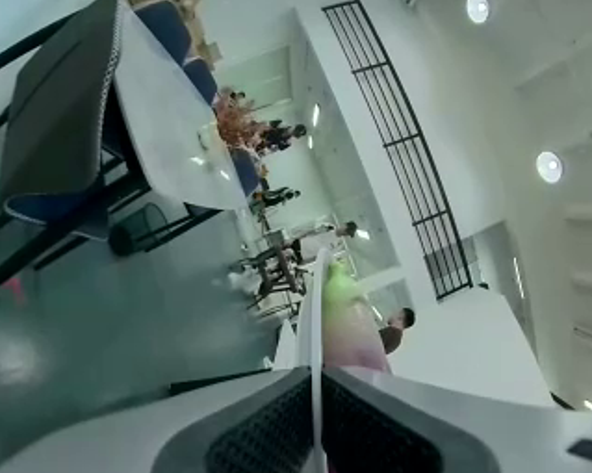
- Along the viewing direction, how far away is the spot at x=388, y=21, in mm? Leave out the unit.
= 4479
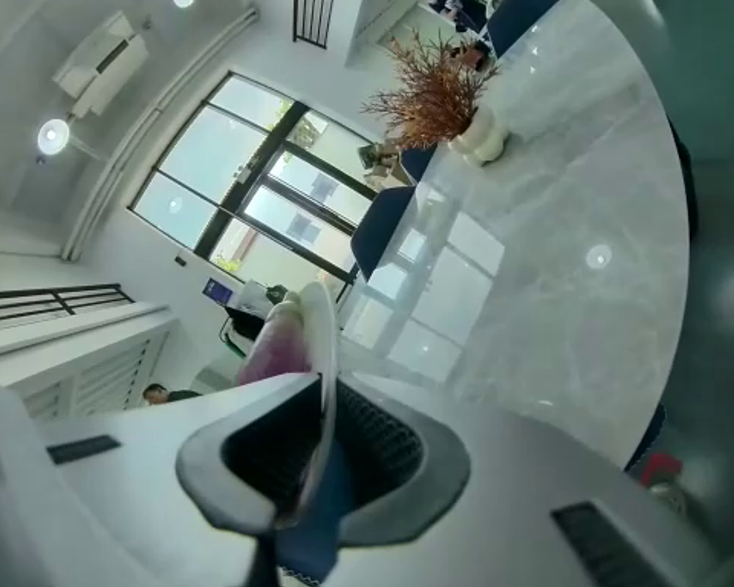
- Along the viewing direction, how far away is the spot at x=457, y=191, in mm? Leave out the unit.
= 459
